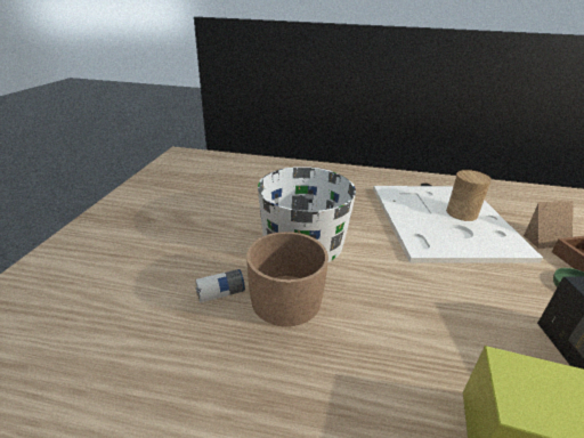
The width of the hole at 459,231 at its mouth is 4 cm.
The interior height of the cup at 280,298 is 6 cm.
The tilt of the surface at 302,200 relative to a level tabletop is 85°.
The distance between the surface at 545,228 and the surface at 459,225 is 11 cm.
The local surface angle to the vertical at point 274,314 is 4°.
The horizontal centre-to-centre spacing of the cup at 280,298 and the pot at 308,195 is 12 cm.
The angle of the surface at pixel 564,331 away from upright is 0°.
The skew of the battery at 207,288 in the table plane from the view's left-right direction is 24°.
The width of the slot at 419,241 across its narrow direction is 2 cm.
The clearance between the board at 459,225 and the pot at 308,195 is 8 cm.
